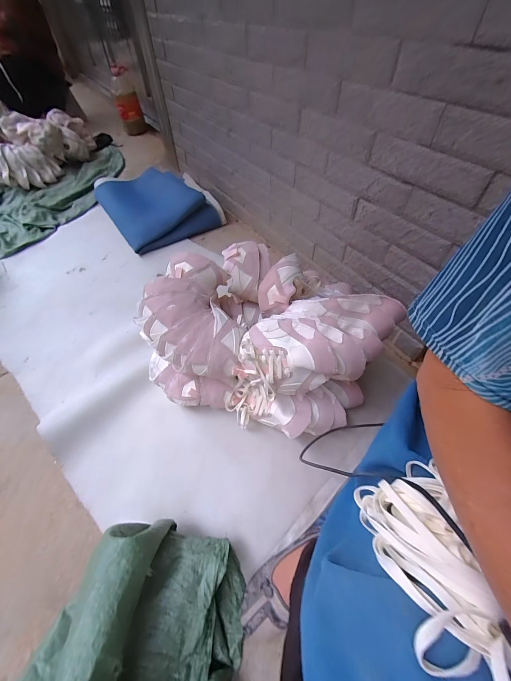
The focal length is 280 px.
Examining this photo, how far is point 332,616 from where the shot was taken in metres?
0.236

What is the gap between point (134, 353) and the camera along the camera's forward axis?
33.72 inches

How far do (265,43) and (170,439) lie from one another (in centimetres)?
106.6

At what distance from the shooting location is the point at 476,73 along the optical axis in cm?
42.2

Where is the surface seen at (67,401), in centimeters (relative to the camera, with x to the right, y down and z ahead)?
(-52.2, 17.0, 77.6)

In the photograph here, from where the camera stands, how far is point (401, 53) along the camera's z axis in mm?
491

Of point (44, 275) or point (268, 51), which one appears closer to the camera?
point (268, 51)

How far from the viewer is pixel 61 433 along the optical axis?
0.719 meters

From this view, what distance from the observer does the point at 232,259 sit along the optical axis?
659mm

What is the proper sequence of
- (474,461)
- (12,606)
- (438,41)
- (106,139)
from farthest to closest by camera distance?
1. (106,139)
2. (12,606)
3. (438,41)
4. (474,461)

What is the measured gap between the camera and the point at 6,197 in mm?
1690

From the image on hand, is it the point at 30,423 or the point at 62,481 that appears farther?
the point at 30,423

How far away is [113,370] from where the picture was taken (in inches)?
32.63

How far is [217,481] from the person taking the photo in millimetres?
644

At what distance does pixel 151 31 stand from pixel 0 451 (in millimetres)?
1827

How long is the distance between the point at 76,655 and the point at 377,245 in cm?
89.2

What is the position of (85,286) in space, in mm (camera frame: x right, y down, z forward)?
(-668, -214, 1102)

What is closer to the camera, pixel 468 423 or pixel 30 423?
pixel 468 423

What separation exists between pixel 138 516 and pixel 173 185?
55.76 inches

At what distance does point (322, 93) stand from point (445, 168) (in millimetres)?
381

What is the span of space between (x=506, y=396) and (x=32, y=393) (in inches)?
40.84

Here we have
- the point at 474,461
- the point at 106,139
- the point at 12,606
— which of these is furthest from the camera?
the point at 106,139

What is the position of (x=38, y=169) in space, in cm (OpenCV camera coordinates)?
(-132.7, -104.5, 171.1)
